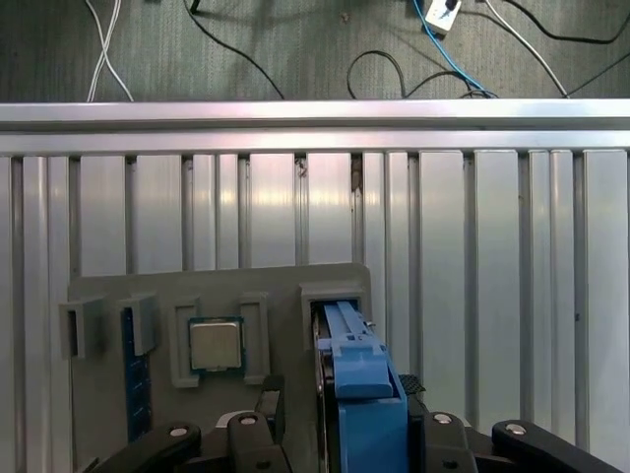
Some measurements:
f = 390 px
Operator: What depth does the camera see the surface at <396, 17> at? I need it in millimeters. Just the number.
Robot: 1115
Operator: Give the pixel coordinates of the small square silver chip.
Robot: <217, 345>
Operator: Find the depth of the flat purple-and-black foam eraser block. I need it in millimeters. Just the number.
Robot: Not in the image.
